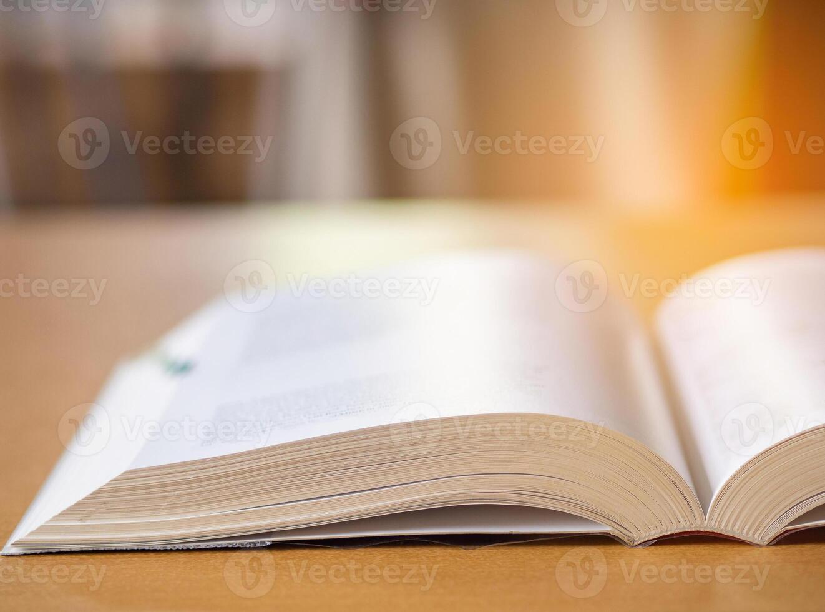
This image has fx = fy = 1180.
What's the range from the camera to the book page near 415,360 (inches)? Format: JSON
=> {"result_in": 15}
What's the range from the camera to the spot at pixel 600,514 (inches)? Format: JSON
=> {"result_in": 13}
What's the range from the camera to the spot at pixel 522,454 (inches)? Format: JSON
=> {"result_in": 13}
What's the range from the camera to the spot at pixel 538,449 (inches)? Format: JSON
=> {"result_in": 13}
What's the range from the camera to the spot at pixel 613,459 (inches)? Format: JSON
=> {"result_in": 13}
